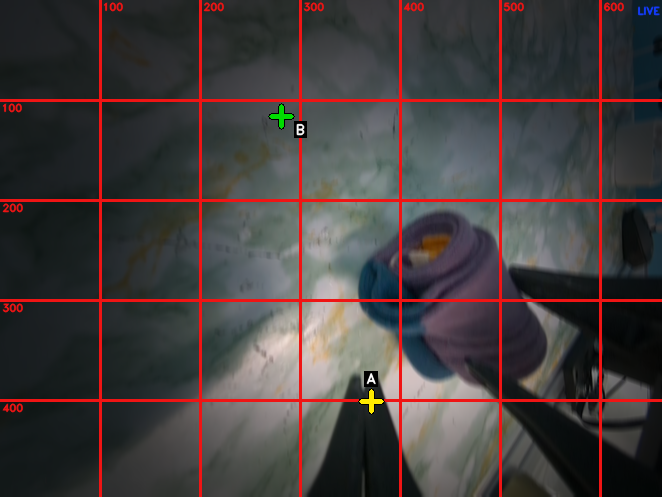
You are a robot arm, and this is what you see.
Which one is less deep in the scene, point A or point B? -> point A
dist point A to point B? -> 10.8 cm
